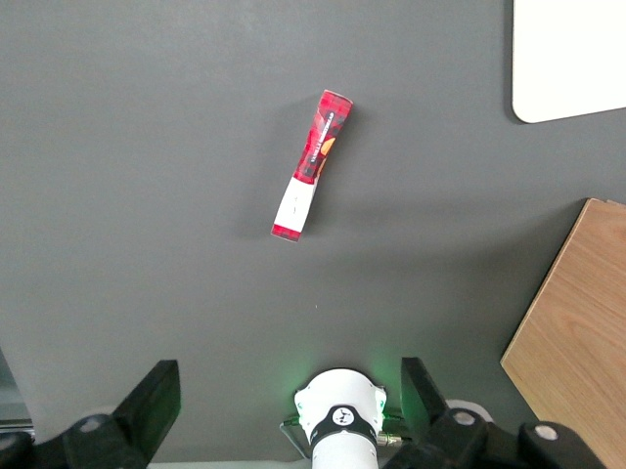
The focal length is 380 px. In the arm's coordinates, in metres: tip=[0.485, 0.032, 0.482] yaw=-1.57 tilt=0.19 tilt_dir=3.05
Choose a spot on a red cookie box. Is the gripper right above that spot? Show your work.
Red cookie box: at (311, 163)
Going straight down, the gripper lands at: (310, 179)
Offset right in the image ≈ 0.002 m
Offset up in the image ≈ 0.022 m
Image right, in the arm's axes = (cos(yaw), sin(yaw)) = (cos(-1.57), sin(-1.57)) = (0.001, -1.000)
Image up, in the arm's axes = (-sin(yaw), cos(yaw)) = (1.000, 0.001)
Move = offset right * image right + offset up * image up = 0.002 * (0.001, -1.000) + 0.022 * (1.000, 0.001) = (0.022, -0.002) m
Target = tip + move = (0.485, 0.032) + (0.022, -0.002) = (0.507, 0.030) m
Length of the move = sqrt(0.022^2 + (-0.002)^2) = 0.022 m
Lined up (within 0.02 m)? 0.022 >= 0.02, so no
